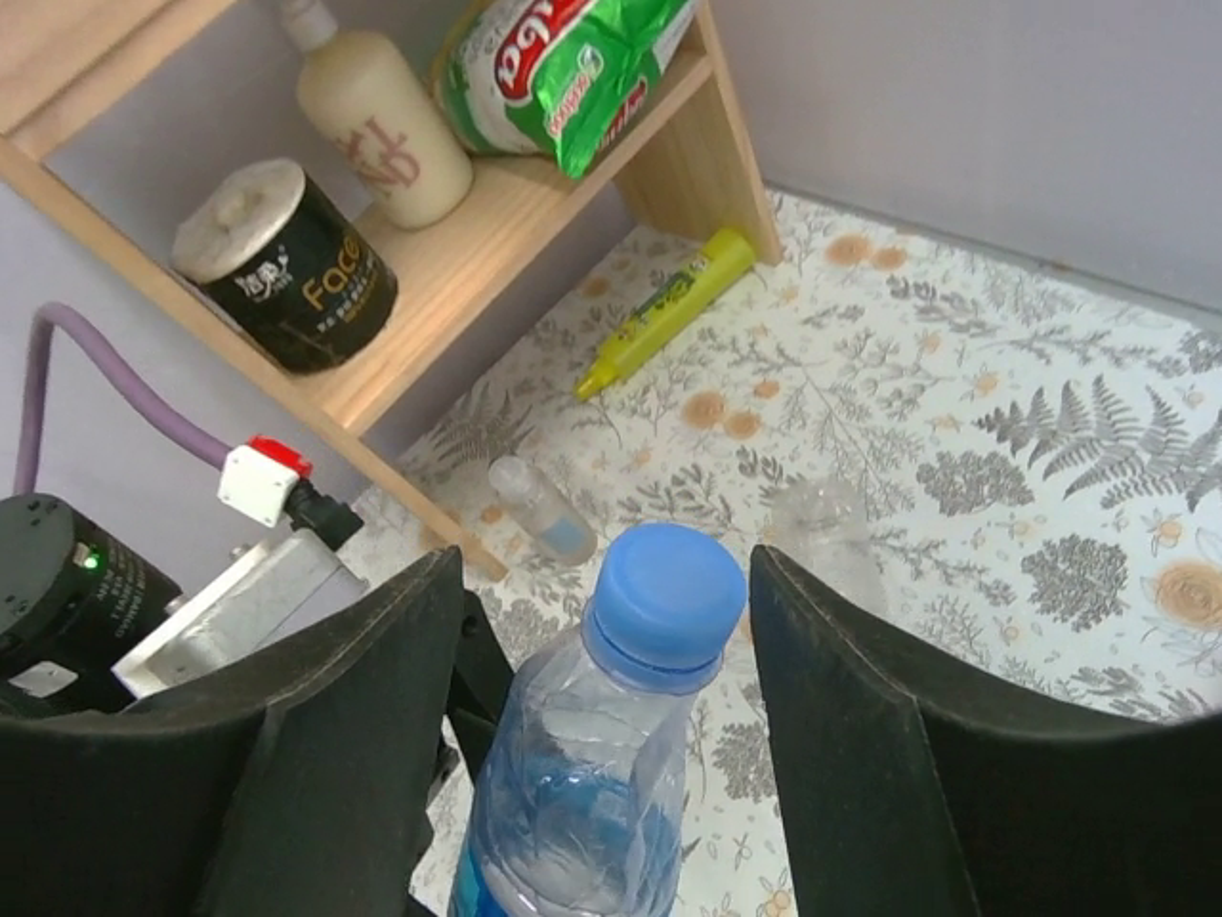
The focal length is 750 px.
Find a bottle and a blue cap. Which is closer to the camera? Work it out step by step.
Bottle: at (579, 788), depth ≈ 17.8 cm
Blue cap: at (669, 600), depth ≈ 15.2 cm
Depths: 15.2 < 17.8
Closer: blue cap
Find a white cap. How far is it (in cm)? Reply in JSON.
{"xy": [312, 33], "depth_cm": 47.1}
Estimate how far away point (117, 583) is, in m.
0.225
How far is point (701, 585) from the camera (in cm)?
15.6
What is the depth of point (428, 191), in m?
0.542
